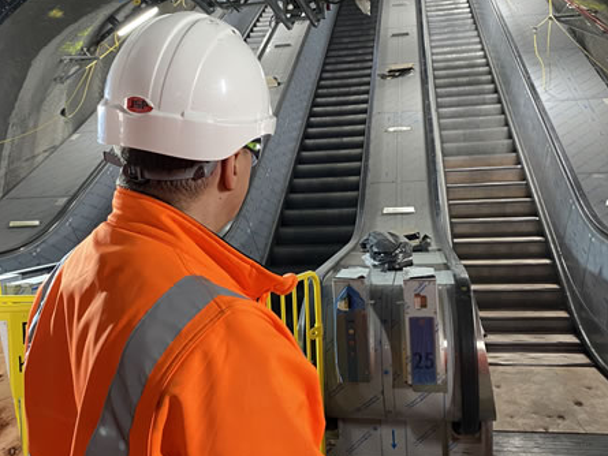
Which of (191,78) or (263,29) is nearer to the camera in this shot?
(191,78)

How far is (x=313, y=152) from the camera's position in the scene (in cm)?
867

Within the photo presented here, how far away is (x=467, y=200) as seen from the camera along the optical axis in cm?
697

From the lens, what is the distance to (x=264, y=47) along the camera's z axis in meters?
10.1

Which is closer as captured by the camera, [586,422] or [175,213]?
[175,213]

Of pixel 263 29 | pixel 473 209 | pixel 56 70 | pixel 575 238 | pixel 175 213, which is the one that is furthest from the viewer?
pixel 263 29

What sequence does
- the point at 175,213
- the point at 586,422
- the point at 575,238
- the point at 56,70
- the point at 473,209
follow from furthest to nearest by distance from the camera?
the point at 56,70 → the point at 473,209 → the point at 575,238 → the point at 586,422 → the point at 175,213

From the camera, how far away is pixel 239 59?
1093 millimetres

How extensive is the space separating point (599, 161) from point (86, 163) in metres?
7.04

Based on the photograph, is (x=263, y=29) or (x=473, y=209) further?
(x=263, y=29)

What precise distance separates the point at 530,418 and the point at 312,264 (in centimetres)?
331

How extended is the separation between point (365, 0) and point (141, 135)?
7431 mm

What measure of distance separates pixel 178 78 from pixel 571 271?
5556 mm

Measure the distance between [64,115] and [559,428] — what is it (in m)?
8.78

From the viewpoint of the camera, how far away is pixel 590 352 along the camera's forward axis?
16.6ft

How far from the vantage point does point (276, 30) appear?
1147 cm

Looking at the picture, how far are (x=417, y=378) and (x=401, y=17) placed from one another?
10.9m

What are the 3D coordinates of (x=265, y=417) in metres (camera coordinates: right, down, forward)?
(-0.05, 0.26, 0.71)

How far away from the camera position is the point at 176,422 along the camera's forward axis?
70 centimetres

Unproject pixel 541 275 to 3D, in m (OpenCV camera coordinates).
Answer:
(2.73, 0.54, 5.98)

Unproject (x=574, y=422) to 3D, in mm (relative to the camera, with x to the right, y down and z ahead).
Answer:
(2047, 1472, 3977)

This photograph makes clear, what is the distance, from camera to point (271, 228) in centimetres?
720

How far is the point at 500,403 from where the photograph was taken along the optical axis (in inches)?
169
